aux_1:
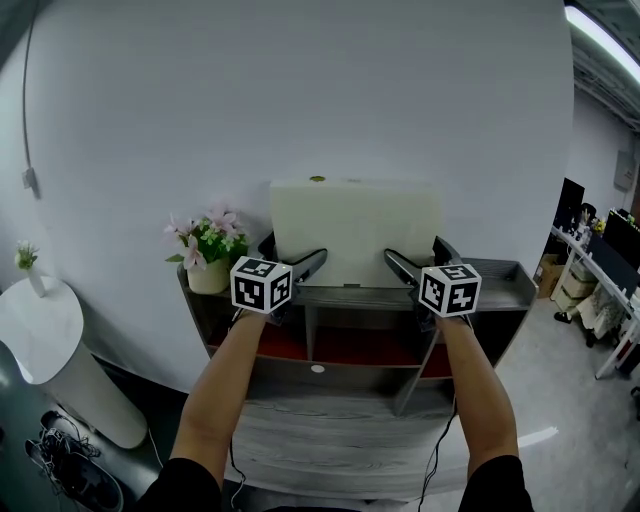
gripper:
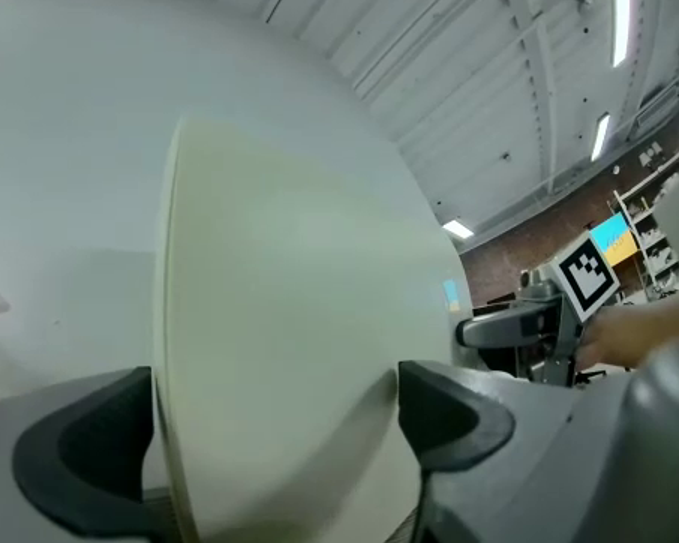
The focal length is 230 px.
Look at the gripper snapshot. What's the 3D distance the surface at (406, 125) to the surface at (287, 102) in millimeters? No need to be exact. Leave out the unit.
1924
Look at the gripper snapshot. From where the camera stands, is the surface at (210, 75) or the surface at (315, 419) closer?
surface at (315, 419)
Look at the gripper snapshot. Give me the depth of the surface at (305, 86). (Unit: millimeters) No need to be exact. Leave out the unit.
527
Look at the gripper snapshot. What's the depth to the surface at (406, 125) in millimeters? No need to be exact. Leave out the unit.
1884
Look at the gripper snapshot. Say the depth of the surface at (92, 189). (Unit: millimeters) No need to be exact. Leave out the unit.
110
